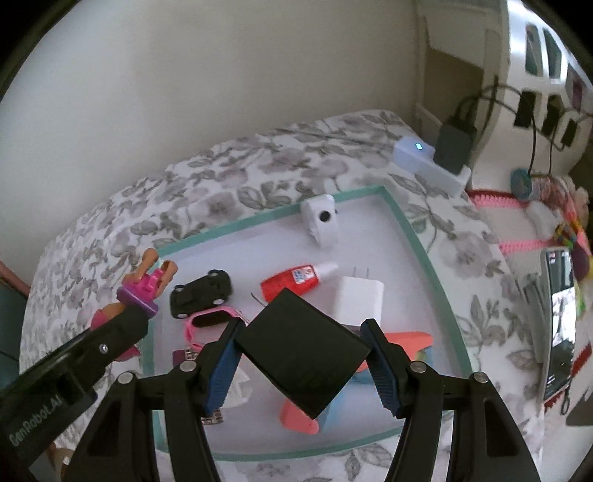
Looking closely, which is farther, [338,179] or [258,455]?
[338,179]

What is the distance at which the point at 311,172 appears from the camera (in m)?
0.299

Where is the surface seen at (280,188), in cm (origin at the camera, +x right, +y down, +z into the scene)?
(-2.6, -9.4, 28.5)

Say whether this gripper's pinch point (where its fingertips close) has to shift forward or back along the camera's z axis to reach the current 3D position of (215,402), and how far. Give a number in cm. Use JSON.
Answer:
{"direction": "back", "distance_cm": 6.1}

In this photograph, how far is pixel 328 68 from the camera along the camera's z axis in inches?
12.93

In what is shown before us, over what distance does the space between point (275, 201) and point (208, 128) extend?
0.286 m

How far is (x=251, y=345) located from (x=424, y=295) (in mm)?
170

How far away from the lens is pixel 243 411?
16.7 centimetres

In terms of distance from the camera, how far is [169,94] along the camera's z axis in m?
0.309

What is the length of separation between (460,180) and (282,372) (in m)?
0.295

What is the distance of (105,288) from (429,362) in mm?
442

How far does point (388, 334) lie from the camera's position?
166 millimetres

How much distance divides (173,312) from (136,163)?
44.3 cm

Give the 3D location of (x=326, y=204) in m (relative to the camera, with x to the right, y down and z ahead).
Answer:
(0.022, -0.048, 0.190)

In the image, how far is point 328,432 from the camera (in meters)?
0.149

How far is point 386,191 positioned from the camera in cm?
22.8

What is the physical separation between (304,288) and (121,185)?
22.51 inches

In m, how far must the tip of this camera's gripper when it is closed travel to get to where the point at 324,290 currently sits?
0.087

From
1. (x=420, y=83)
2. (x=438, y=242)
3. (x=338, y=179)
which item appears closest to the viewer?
(x=438, y=242)

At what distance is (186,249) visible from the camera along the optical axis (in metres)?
0.251

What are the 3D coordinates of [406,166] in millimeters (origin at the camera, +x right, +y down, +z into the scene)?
(148, -134, 276)

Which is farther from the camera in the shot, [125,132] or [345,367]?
[125,132]

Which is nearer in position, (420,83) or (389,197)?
(389,197)

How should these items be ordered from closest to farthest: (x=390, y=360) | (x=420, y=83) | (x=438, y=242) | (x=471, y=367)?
(x=390, y=360) → (x=471, y=367) → (x=438, y=242) → (x=420, y=83)

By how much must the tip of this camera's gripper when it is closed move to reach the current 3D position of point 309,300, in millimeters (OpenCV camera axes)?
(7, 0, 82)

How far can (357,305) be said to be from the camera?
17.4cm

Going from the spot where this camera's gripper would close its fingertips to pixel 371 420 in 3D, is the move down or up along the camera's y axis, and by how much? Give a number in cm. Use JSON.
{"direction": "down", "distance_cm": 9.5}
